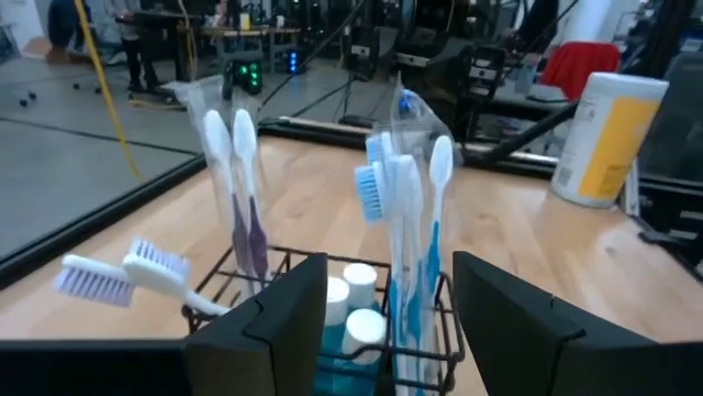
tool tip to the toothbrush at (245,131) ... 14.7 centimetres
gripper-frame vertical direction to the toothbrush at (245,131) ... up
